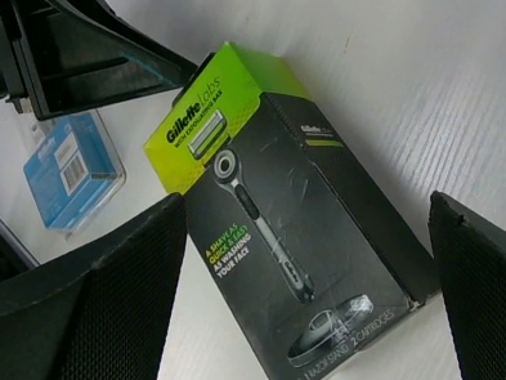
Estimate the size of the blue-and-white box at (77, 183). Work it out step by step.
Physical span ≈ 8.3 cm
Edges: (51, 131), (93, 214)
Span in the image = sqrt((93 - 51)^2 + (214 - 131)^2) = 93 px
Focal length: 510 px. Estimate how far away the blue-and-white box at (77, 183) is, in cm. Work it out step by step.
Depth = focal length * physical span / span in the image = 510 * 8.3 / 93 = 45.5 cm
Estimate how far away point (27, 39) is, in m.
0.285
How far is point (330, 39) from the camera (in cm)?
32.1
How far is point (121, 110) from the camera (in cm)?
42.9
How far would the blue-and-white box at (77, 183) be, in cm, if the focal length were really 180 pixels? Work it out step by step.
Depth = focal length * physical span / span in the image = 180 * 8.3 / 93 = 16.1 cm
